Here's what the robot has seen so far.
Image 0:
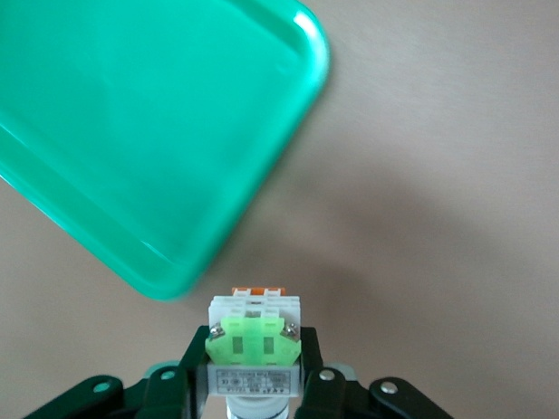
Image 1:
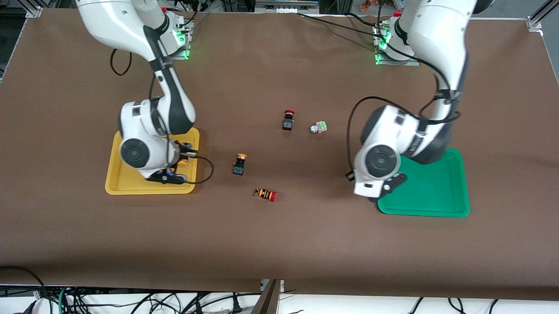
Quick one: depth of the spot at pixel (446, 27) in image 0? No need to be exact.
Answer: 23 centimetres
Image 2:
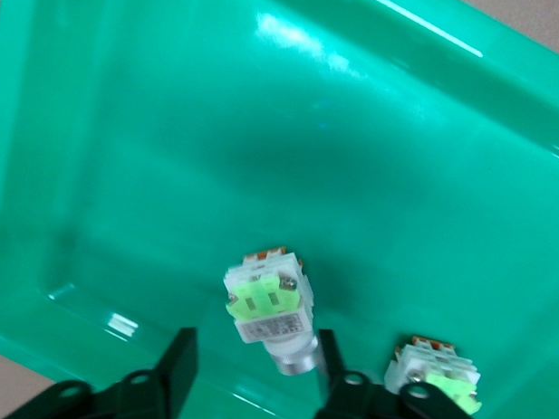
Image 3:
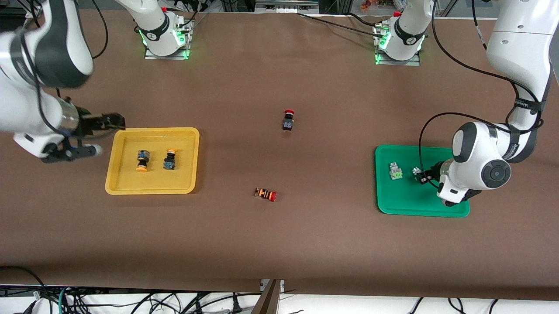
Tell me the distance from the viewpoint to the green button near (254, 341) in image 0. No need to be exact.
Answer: 14 centimetres
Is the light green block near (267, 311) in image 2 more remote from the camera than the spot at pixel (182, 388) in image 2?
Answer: yes
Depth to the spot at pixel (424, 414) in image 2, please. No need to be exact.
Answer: 9 centimetres
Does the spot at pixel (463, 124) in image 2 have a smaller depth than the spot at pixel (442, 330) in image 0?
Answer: yes
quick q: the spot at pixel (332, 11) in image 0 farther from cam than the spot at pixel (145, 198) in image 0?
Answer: no
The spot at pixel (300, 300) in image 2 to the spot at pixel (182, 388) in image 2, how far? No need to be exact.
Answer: 7 centimetres
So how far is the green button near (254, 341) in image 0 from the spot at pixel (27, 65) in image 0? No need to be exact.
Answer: 35 centimetres
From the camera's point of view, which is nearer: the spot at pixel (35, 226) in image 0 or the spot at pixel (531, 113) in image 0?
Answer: the spot at pixel (531, 113) in image 0
